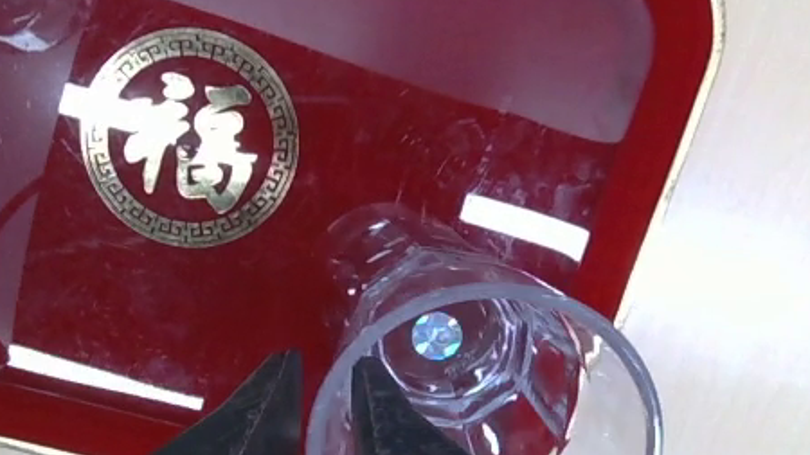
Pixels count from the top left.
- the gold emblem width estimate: 2.2 inches.
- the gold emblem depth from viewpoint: 7.1 inches.
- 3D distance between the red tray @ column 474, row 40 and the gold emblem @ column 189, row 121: 3.0 inches.
